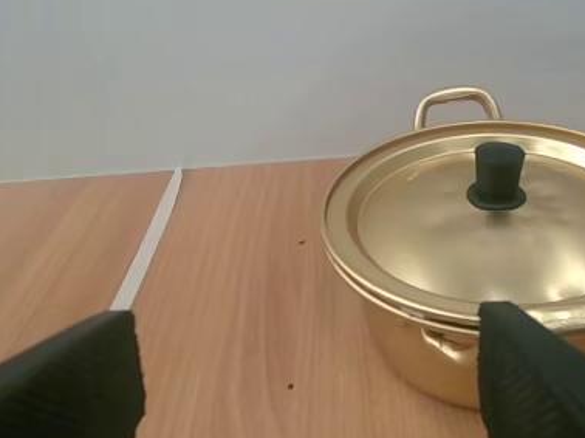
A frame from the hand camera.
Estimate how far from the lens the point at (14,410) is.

I'd estimate 88 mm.

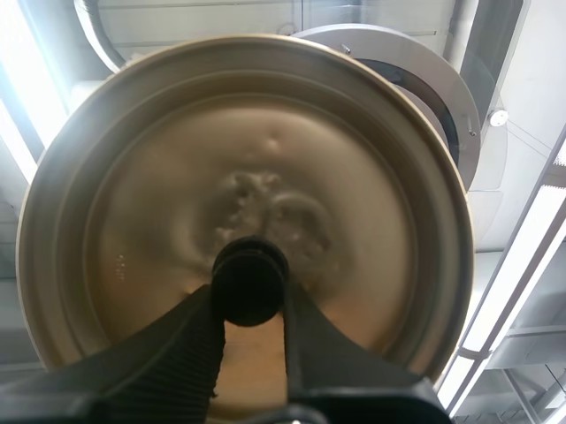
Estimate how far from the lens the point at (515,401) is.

I'd estimate 3470 mm.

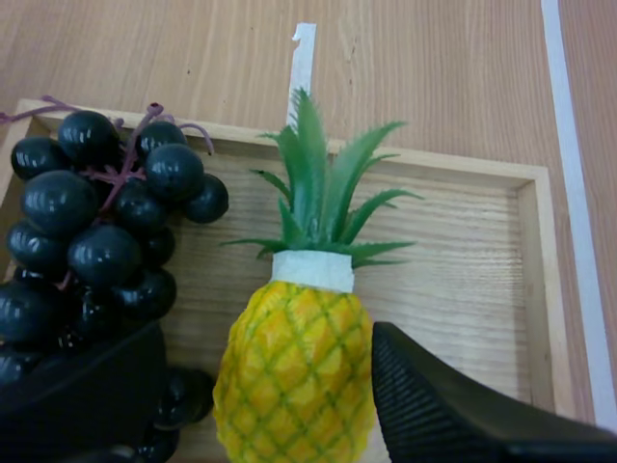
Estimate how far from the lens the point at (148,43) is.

I'd estimate 219 mm.

